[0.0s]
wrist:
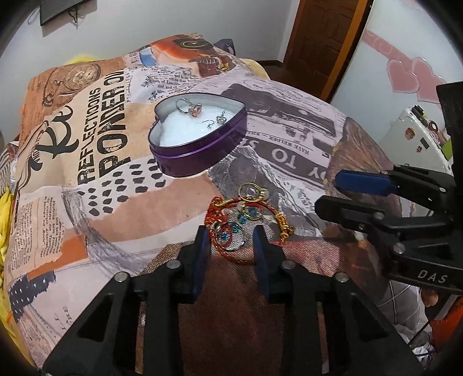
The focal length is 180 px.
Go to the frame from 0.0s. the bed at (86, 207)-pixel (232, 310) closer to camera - Pixel (232, 310).
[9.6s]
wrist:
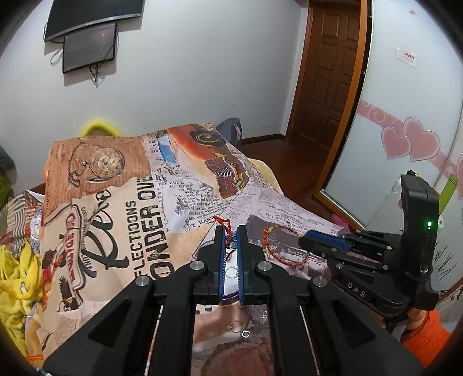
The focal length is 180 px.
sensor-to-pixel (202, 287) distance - 70 mm.
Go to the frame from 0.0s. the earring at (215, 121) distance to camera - 168 mm.
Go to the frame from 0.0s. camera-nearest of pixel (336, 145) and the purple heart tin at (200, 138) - The purple heart tin at (200, 138).
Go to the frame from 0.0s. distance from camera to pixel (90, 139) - 170 mm.
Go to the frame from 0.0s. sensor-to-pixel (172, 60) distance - 441 mm.
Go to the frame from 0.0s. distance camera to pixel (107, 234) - 110 mm.
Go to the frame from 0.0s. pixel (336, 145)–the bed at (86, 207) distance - 279 mm.
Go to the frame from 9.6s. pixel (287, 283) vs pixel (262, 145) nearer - Pixel (287, 283).
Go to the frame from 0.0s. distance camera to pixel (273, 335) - 83 mm.
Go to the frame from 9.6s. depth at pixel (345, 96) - 1354 mm.
